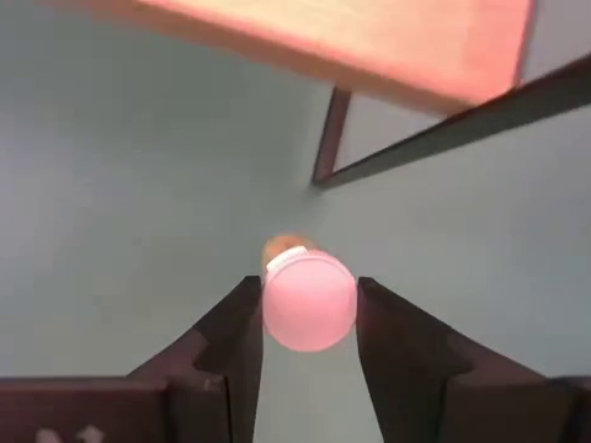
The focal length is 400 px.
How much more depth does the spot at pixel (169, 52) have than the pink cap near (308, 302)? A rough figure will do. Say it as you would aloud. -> Four inches.
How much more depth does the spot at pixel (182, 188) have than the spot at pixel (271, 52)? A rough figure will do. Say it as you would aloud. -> Five inches.
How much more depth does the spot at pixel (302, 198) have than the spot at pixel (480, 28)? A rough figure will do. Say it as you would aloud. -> Six inches.
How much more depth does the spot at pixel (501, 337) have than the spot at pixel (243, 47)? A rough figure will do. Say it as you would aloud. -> Six inches.
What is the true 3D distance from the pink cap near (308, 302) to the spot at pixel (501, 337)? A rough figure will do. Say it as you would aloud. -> Seven inches.
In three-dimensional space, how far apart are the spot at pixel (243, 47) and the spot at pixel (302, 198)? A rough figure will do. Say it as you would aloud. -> Six inches.
